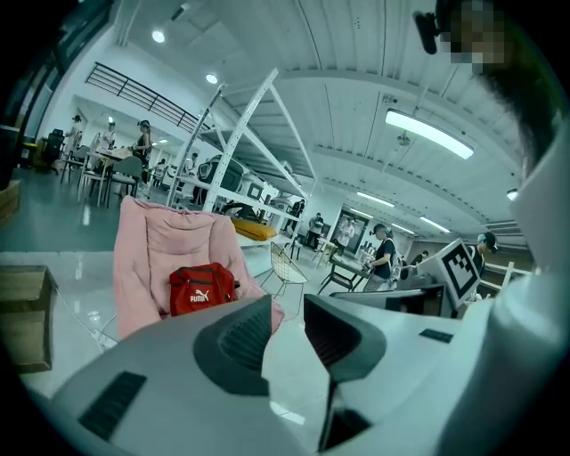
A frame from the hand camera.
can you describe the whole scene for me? it's a wide fisheye view of a big, bright indoor workspace with a white ribbed ceiling and long strip lights. an open gripper with dark jaws is in front, facing a pink chair with a red puma bag on it. several people are around tables in the background, and there's a metal shelf frame and a railing up on the left.
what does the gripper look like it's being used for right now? it's hard to say for sure, but the open gripper seems to be heading toward a bag, maybe to pick it up.
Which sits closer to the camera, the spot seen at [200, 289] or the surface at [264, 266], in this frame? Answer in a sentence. The spot seen at [200, 289] is the nearer one.
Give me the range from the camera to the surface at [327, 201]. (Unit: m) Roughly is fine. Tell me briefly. Maybe 4.3 metres.
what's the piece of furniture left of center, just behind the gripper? a pink padded chair
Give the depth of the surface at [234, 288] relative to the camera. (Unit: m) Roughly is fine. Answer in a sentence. The camera is 0.6 metres from the surface at [234, 288].
